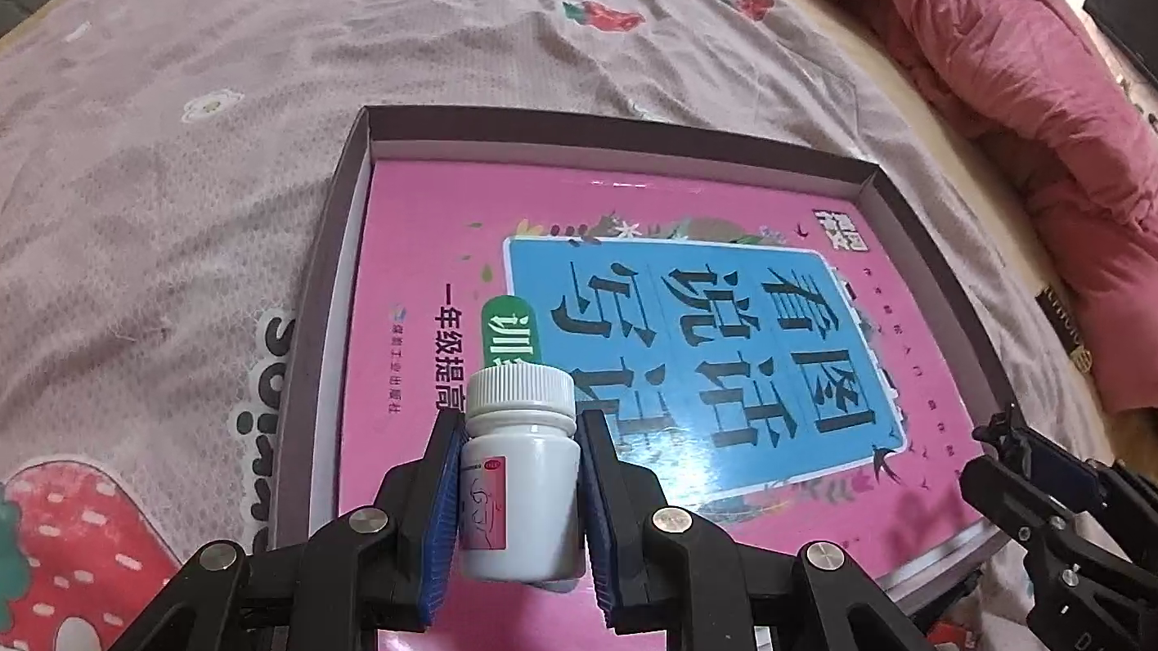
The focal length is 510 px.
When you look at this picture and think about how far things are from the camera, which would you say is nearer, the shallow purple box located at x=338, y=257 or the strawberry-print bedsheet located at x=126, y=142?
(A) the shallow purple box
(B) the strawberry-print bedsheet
A
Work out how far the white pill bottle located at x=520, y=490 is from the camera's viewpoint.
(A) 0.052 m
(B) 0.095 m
B
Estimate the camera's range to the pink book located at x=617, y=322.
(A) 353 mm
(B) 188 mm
B
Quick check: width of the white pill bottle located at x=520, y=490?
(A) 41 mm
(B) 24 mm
B
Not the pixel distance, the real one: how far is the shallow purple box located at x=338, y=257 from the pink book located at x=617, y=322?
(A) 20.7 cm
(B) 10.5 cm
B
